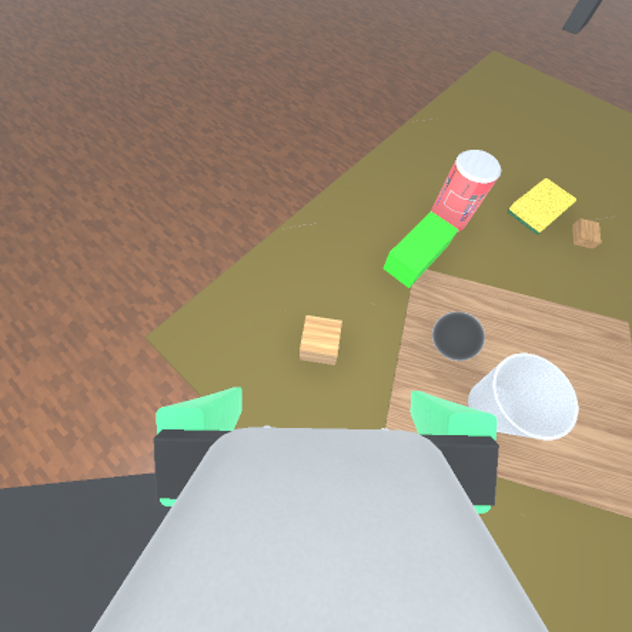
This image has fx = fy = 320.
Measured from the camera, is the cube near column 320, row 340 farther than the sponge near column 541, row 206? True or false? False
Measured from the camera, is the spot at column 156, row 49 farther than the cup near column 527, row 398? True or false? True
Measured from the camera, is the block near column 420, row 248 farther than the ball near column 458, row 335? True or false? True
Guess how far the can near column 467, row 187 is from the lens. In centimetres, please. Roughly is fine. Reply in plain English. The depth of the can near column 467, row 187 is 46 cm.
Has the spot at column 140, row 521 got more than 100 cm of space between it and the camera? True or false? False
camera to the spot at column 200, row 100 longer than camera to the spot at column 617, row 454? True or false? True
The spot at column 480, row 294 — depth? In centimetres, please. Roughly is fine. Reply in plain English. The distance from the camera to the spot at column 480, row 294 is 50 cm.
